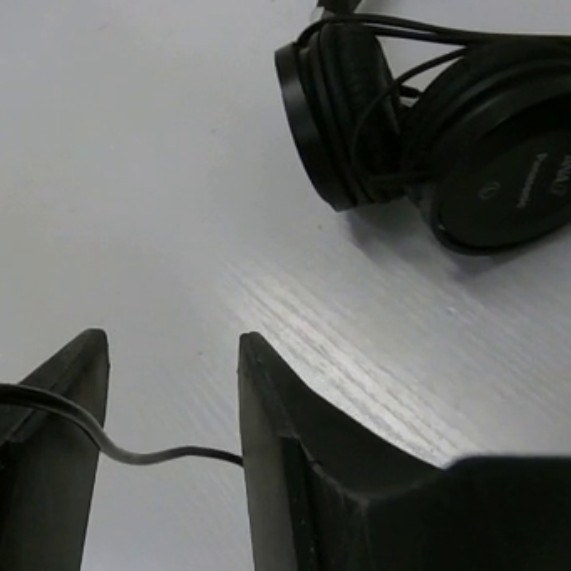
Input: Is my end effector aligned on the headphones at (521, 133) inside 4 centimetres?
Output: No.
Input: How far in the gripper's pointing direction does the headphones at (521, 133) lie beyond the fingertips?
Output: 7 centimetres.
